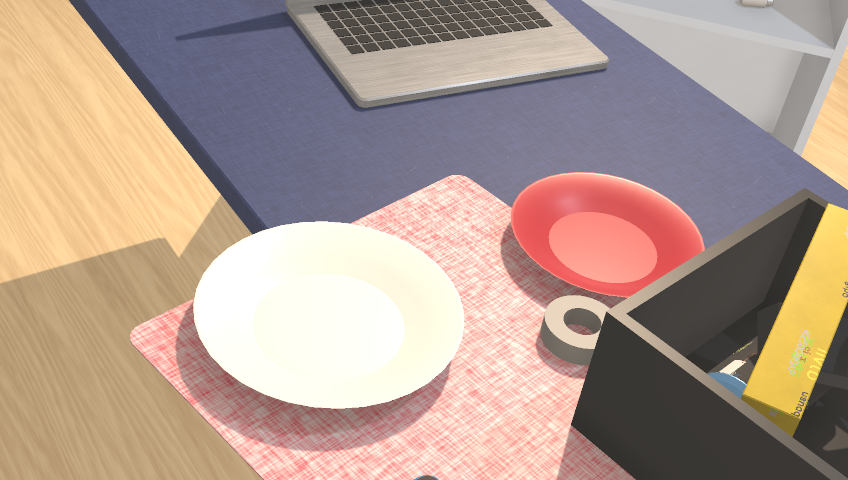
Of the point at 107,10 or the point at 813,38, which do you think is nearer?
the point at 107,10

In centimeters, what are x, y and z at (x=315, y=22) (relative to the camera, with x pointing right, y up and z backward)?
(-12.4, 24.8, -125.5)

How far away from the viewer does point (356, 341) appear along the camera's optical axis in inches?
34.57

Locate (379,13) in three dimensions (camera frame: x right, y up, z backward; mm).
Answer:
(-52, 265, -1288)

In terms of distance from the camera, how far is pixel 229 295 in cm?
88.8

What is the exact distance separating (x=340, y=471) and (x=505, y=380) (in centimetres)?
16.1

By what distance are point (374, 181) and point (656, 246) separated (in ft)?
0.894

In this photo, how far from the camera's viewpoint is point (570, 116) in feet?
3.902

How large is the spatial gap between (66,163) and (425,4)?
1.256m

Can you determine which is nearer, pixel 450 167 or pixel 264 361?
pixel 264 361

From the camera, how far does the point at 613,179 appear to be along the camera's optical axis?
3.497ft

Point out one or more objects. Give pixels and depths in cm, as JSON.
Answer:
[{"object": "box", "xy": [803, 327], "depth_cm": 76.6}, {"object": "laptop", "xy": [440, 45], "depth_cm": 124.9}]

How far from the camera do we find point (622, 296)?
3.058 ft

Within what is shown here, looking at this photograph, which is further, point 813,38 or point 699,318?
point 813,38

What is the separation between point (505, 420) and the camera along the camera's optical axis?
0.838 m

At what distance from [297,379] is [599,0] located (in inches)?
46.29

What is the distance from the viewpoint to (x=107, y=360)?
6.257 feet

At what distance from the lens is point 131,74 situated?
1.179m
